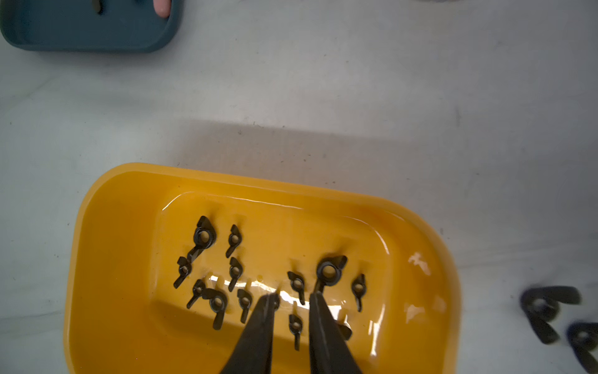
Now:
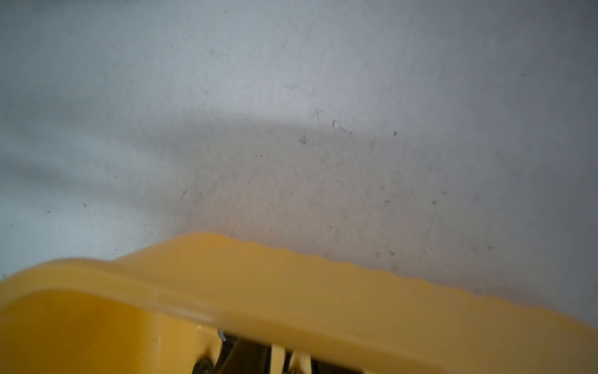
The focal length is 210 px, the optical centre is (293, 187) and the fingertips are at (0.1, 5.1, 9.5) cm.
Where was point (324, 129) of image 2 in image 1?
[249, 126]
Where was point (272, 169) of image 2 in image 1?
[224, 148]
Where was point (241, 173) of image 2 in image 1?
[208, 151]
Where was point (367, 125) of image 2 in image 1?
[270, 123]
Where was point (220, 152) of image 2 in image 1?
[197, 141]
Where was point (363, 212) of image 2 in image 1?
[270, 168]
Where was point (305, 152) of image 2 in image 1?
[241, 138]
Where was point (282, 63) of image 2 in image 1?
[230, 95]
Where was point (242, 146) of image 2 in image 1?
[209, 136]
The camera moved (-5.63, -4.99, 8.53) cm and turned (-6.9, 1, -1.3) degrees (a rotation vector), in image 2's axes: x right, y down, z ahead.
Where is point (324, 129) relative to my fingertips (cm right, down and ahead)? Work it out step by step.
Match in image 1: (249, 126)
Lens distortion: small
With the camera's turn undone = (249, 126) rotated by (6.9, -1, 1.3) degrees = (245, 96)
Shift in x = 245 - 324 = -79 px
Pixels from centre = 245 - 293 = -48 px
Depth = (focal length * move right - pixels from centre * move ahead) / shift = (210 * (-5.63) - (-48) * 8.53) / (-79) = (-1182.3 - (-409.44)) / (-79) = -772.86 / (-79) = 9.8 cm
Right of the camera: about 1.4 cm
Down from the camera: about -2.5 cm
Offset = (right, down, depth) - fingertips = (1.4, -2.5, 9.8) - (0.1, 5.1, 9.5) = (1.3, -7.6, 0.3) cm
Between the fingers? no
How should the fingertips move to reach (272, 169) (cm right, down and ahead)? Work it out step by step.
Match in image 1: (224, 148)
Lens distortion: small
With the camera's turn undone = (224, 148) rotated by (6.9, -1, 1.3) degrees = (219, 119)
Shift in x = 219 - 272 = -53 px
Pixels from centre = 219 - 293 = -74 px
Depth = (focal length * move right - pixels from centre * move ahead) / shift = (210 * (-5.63) - (-74) * 8.53) / (-53) = (-1182.3 - (-631.22)) / (-53) = -551.08 / (-53) = 10.4 cm
Right of the camera = (x - centre x) * depth / focal length = (272 - 293) * 10.4 / 210 = -1.0 cm
Down from the camera = (y - centre y) * depth / focal length = (169 - 187) * 10.4 / 210 = -0.9 cm
Offset = (right, down, depth) - fingertips = (-1.0, -0.9, 10.4) - (0.1, 5.1, 9.5) = (-1.1, -6.0, 0.9) cm
Between the fingers? no
